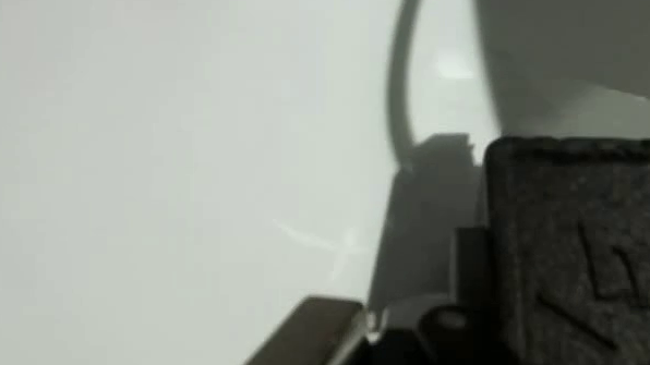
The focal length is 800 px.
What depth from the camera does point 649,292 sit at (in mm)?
144

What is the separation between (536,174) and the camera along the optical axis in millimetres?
163

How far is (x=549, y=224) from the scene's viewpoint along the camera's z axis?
0.510 feet

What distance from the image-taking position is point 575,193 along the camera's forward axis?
0.523 feet

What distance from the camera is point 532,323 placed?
143 millimetres

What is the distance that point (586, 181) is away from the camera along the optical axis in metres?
0.161

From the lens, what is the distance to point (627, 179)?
0.527ft

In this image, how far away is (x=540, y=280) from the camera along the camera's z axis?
0.148 m

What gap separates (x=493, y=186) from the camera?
0.531 feet
